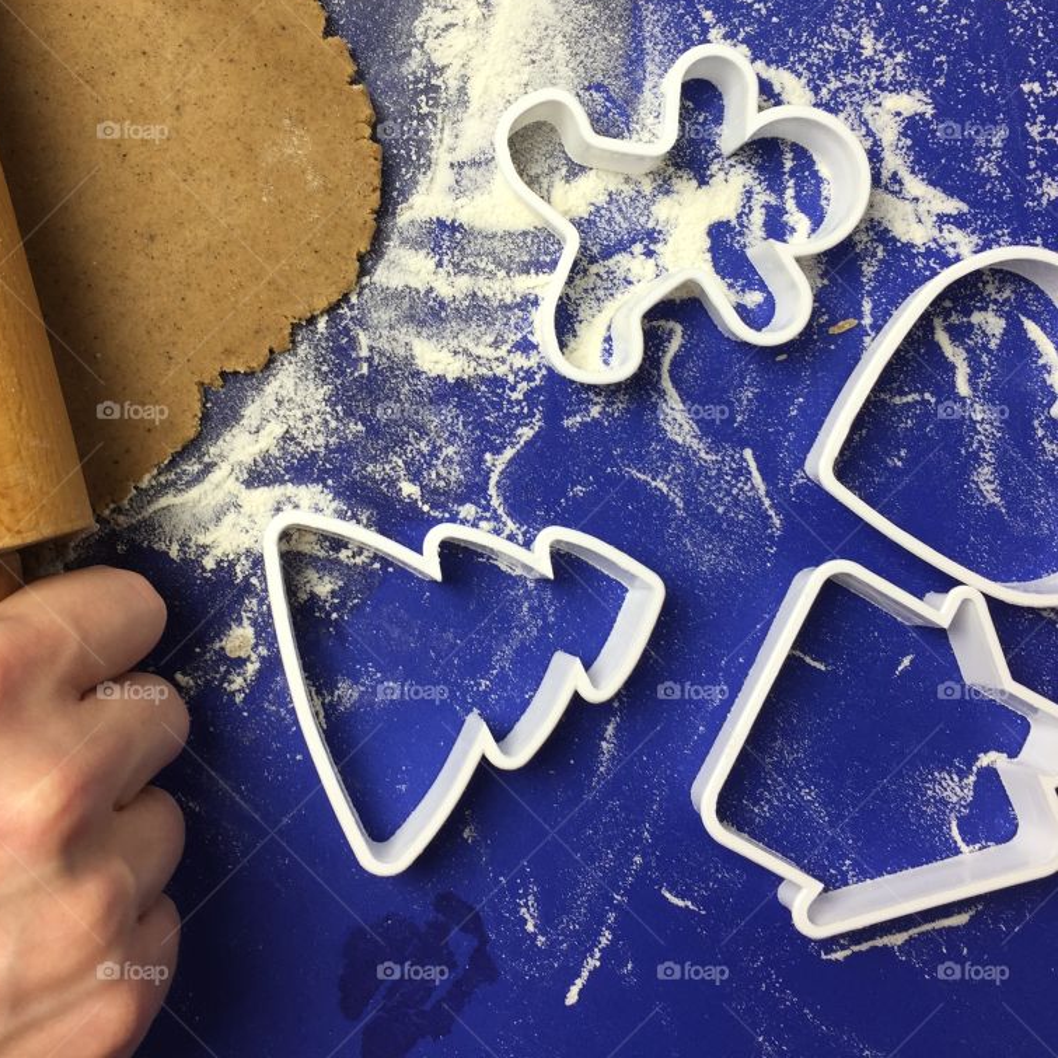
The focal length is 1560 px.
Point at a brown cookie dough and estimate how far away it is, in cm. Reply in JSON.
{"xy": [138, 88], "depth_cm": 32.8}
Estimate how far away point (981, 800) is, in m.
0.343
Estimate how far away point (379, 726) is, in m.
0.337
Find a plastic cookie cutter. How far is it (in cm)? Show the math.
Location: (474, 723)
Endpoints: (311, 751), (650, 569)
Size in pixels = sqrt((650 - 311)^2 + (751 - 569)^2) = 385 px
Physical size ≈ 8.0 cm
Depth = focal length * physical size / size in pixels = 1560 * 8.0 / 385 = 32.4 cm
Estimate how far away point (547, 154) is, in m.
0.342
